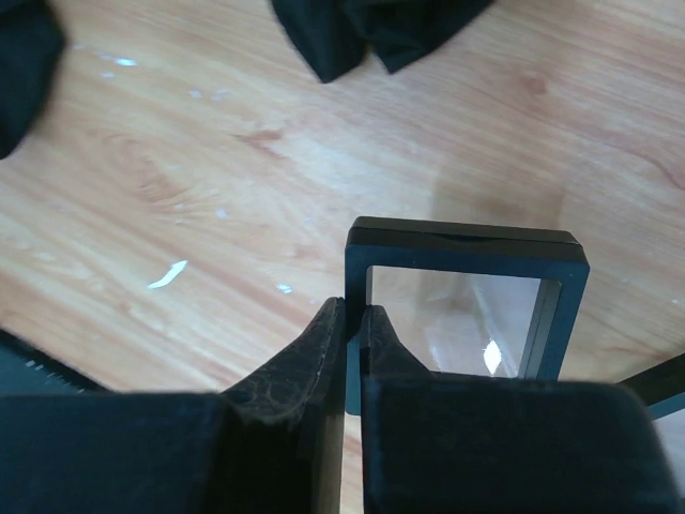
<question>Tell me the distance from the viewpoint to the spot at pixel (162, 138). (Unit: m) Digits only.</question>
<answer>0.220</answer>
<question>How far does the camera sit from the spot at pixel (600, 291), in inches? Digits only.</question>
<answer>6.6</answer>
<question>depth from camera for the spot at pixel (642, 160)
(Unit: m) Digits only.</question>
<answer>0.147</answer>
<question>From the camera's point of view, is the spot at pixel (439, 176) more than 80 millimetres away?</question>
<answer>Yes.</answer>
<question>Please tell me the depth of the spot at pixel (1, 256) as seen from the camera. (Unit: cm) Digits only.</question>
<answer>30.4</answer>
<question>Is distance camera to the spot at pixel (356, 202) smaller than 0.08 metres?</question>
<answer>No.</answer>
